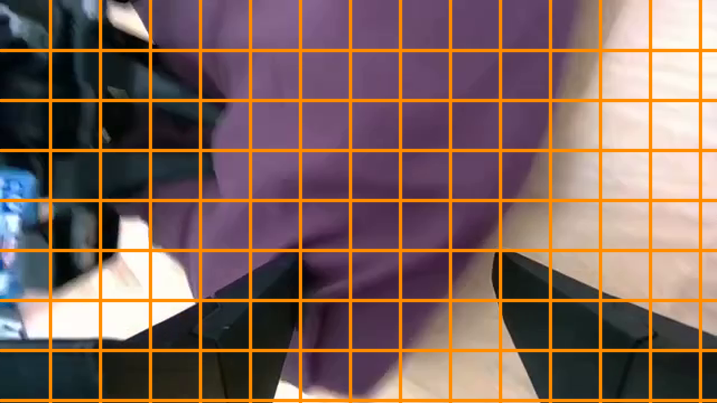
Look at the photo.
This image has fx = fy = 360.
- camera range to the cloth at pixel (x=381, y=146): 12 cm
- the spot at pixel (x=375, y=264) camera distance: 12 cm
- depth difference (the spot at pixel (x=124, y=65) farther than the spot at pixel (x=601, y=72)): 4 cm
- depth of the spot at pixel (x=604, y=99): 12 cm
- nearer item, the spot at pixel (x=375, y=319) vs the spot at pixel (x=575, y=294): the spot at pixel (x=575, y=294)
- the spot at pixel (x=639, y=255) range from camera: 11 cm
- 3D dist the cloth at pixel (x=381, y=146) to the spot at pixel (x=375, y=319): 6 cm
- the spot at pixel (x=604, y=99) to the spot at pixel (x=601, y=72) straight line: 1 cm
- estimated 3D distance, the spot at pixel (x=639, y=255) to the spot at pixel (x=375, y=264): 8 cm
